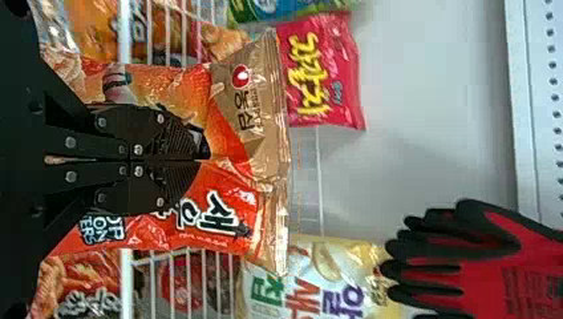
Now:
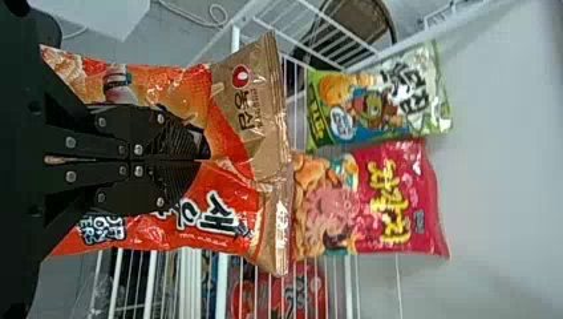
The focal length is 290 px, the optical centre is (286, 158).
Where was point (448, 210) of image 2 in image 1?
[368, 85]
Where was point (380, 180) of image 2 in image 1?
[301, 51]
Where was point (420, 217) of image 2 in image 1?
[339, 89]
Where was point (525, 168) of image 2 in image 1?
[439, 32]
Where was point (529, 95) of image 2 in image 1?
out of view
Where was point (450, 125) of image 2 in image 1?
out of view
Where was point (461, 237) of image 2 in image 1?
[378, 109]
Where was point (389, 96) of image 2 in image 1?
out of view
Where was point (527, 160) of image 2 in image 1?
[442, 23]
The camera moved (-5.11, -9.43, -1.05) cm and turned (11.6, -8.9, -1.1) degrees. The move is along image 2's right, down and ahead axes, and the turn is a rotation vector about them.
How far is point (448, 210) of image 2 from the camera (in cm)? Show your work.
Same point in image 1: (368, 85)
Lens distortion: small
With the camera's turn undone = (368, 85) rotated by (-11.6, 8.9, 1.1) degrees = (417, 145)
Parallax in y = 145 − 210 = -65 px
Pixels from centre = 145 − 158 = -13 px
Depth = (focal length × move down − pixels from centre × move ahead) / parallax = (290 × (-9.43) − (-13) × (-1.05)) / (-65) = (-2734.7 − 13.65) / (-65) = -2748.35 / (-65) = 42.3 cm
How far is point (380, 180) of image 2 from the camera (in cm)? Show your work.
Same point in image 1: (301, 51)
Lens distortion: small
With the camera's turn undone = (301, 51) rotated by (-11.6, 8.9, 1.1) degrees = (347, 113)
Parallax in y = 113 − 180 = -67 px
Pixels from centre = 113 − 158 = -45 px
Depth = (focal length × move down − pixels from centre × move ahead) / parallax = (290 × (-9.43) − (-45) × (-1.05)) / (-67) = (-2734.7 − 47.25) / (-67) = -2781.95 / (-67) = 41.5 cm
